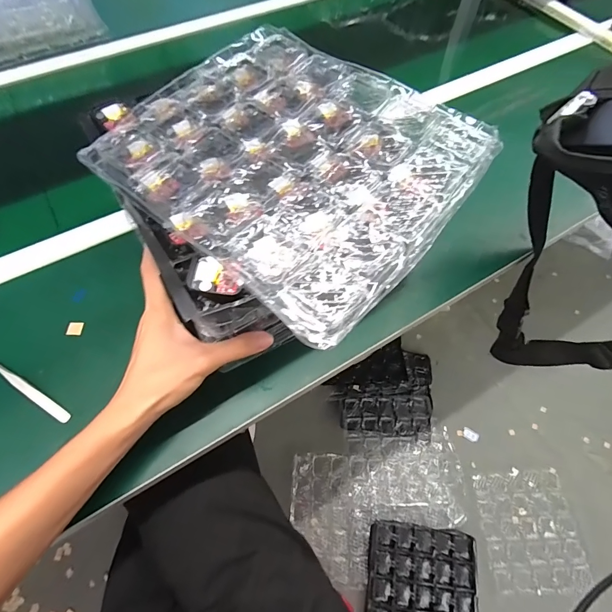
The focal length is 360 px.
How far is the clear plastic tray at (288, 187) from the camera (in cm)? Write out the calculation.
Endpoints: (194, 328), (491, 125)
Physical size ≈ 33.3 cm
Size in the image = √((491 - 194)² + (328 - 125)²) = 360 px
Distance from the camera = focal length · physical size / size in the image = 360 · 33.3 / 360 = 33.3 cm
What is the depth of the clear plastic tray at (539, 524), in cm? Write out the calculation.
Endpoints: (517, 469), (546, 596)
Physical size ≈ 33.7 cm
Size in the image = √((546 - 517)² + (596 - 469)²) = 130 px
Distance from the camera = focal length · physical size / size in the image = 360 · 33.7 / 130 = 93.3 cm
